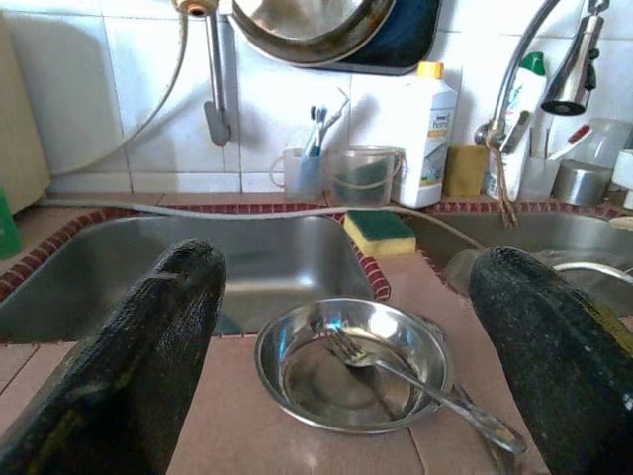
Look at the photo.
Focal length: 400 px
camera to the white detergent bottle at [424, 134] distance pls 60.5 cm
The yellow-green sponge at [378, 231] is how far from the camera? 50.9 cm
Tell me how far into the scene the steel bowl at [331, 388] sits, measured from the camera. 29.4 cm
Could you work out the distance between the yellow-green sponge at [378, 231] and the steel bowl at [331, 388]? 25.4 cm
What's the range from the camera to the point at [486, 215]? 68.4 cm
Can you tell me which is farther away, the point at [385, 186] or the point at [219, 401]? The point at [385, 186]
